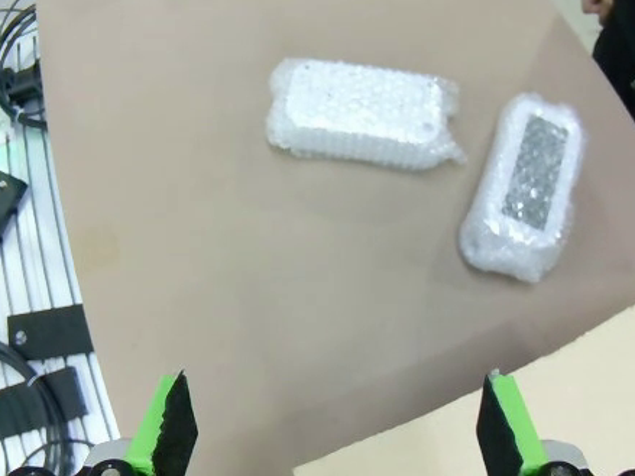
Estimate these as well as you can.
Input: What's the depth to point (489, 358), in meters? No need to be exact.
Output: That's 0.43 m.
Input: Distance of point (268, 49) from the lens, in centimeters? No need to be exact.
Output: Around 52 cm.
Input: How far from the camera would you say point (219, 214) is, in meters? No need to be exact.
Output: The depth is 0.47 m.
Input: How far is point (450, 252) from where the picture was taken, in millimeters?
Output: Its depth is about 456 mm.
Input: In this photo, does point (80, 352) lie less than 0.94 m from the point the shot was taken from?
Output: Yes.
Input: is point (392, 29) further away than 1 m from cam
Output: No.
